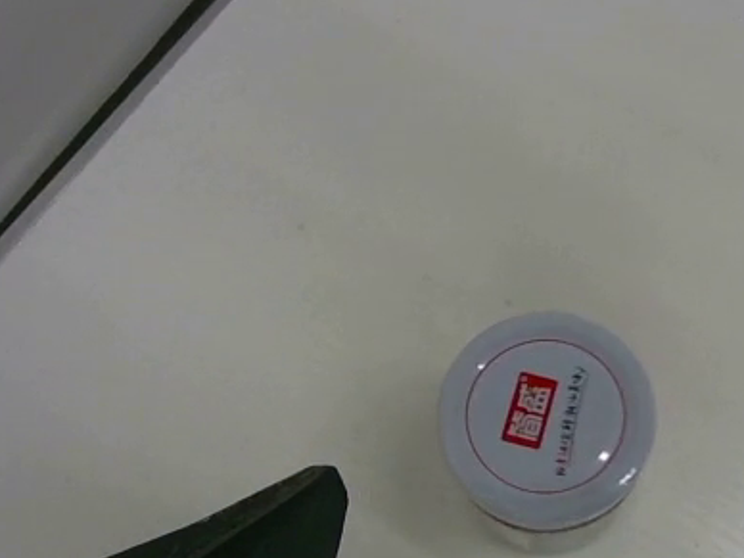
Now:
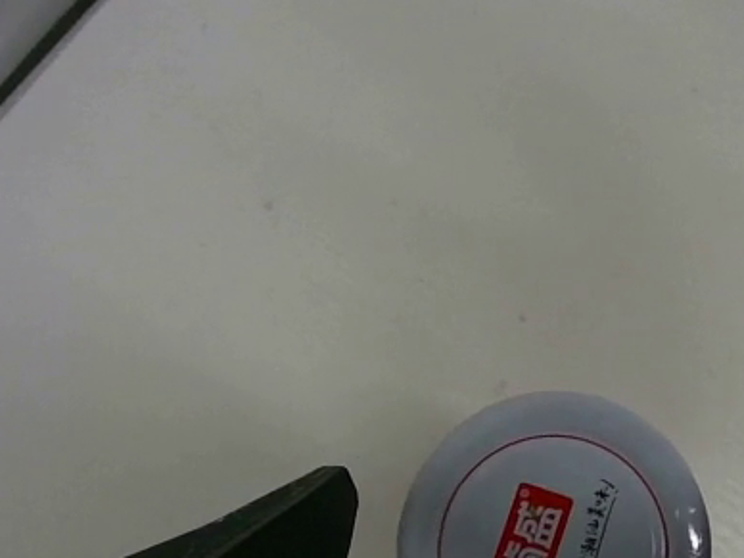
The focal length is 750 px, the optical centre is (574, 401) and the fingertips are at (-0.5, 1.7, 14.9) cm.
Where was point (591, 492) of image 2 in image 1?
[569, 375]
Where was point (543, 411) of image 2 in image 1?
[534, 324]
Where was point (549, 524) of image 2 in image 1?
[542, 398]
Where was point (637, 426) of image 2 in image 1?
[600, 332]
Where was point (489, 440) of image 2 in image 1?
[497, 344]
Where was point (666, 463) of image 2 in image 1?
[621, 356]
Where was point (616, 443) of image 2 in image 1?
[586, 343]
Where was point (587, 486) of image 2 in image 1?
[567, 371]
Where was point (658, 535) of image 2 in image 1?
[617, 402]
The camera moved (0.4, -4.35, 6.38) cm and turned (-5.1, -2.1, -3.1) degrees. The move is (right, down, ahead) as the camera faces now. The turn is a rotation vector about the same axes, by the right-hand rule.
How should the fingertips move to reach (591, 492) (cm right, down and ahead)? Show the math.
Same point in image 1: (569, 375)
Lens distortion: small
With the camera's turn undone = (569, 375) rotated by (5.1, 2.1, 3.1) degrees = (600, 308)
Disparity in y = 308 - 492 = -184 px
Pixels from centre = 308 - 401 = -93 px
Depth = (focal length * move down - pixels from centre * move ahead) / disparity = (750 * (-4.35) - (-93) * 6.38) / (-184) = (-3262.5 - (-593.34)) / (-184) = -2669.16 / (-184) = 14.5 cm
Right of the camera = (x - centre x) * depth / focal length = (591 - 574) * 14.5 / 750 = 0.3 cm
Down from the camera = (y - centre y) * depth / focal length = (492 - 401) * 14.5 / 750 = 1.8 cm
Offset = (right, down, depth) - fingertips = (0.3, 1.8, 14.5) - (-0.5, 1.7, 14.9) = (0.8, 0.1, -0.4) cm
Would the fingertips close on that exact spot? yes
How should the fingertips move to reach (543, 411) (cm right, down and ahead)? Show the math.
Same point in image 1: (534, 324)
Lens distortion: small
With the camera's turn undone = (534, 324) rotated by (5.1, 2.1, 3.1) degrees = (567, 255)
Disparity in y = 255 - 411 = -156 px
Pixels from centre = 255 - 401 = -146 px
Depth = (focal length * move down - pixels from centre * move ahead) / disparity = (750 * (-4.35) - (-146) * 6.38) / (-156) = (-3262.5 - (-931.48)) / (-156) = -2331.02 / (-156) = 14.9 cm
Right of the camera = (x - centre x) * depth / focal length = (543 - 574) * 14.9 / 750 = -0.6 cm
Down from the camera = (y - centre y) * depth / focal length = (411 - 401) * 14.9 / 750 = 0.2 cm
Offset = (right, down, depth) - fingertips = (-0.6, 0.2, 14.9) - (-0.5, 1.7, 14.9) = (-0.1, -1.5, 0.0) cm
Would the fingertips close on that exact spot? maybe
